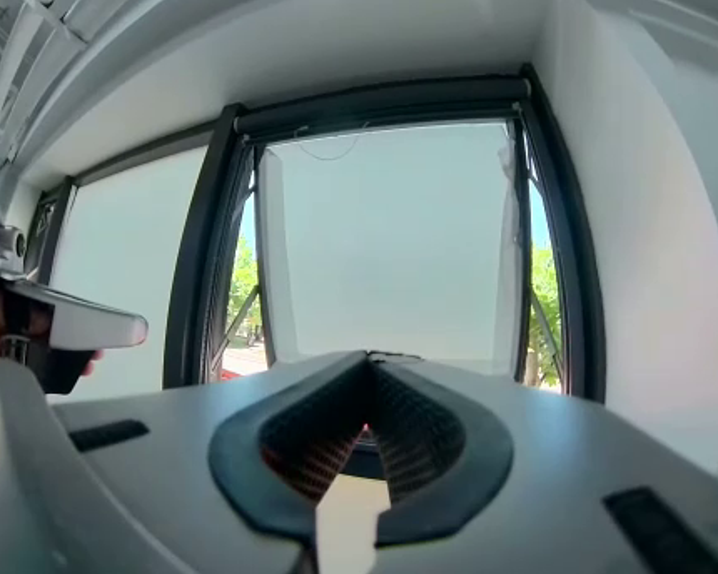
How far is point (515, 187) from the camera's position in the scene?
0.562 meters

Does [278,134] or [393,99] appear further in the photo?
[278,134]

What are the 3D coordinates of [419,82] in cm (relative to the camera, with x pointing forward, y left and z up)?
(49.7, -15.9, 51.7)

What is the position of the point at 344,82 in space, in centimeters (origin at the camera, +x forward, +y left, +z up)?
(55.1, 4.4, 56.2)

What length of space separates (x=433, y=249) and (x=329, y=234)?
310mm

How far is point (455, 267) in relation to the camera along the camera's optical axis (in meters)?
0.681

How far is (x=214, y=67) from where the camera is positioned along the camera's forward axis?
47.0cm

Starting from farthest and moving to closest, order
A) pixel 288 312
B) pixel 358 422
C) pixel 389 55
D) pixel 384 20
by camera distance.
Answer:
1. pixel 288 312
2. pixel 389 55
3. pixel 384 20
4. pixel 358 422

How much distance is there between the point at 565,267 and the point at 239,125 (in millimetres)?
908

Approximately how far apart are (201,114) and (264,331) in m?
0.793

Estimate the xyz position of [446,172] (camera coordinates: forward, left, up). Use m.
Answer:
(0.622, -0.246, 0.309)

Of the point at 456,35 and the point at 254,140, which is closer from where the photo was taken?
the point at 456,35

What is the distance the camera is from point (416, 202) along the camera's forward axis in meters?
0.663

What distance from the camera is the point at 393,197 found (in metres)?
0.675

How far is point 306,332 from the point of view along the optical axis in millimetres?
845

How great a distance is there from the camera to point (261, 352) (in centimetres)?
86.6

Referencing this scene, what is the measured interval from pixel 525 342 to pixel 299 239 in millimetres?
739

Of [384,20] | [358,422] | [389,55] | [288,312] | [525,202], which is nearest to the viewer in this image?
[358,422]

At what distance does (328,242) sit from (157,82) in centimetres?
76.0

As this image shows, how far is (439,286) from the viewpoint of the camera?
704mm

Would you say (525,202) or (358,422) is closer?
(358,422)

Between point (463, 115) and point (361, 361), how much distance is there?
0.639 meters

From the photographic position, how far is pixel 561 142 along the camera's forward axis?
15.38 inches
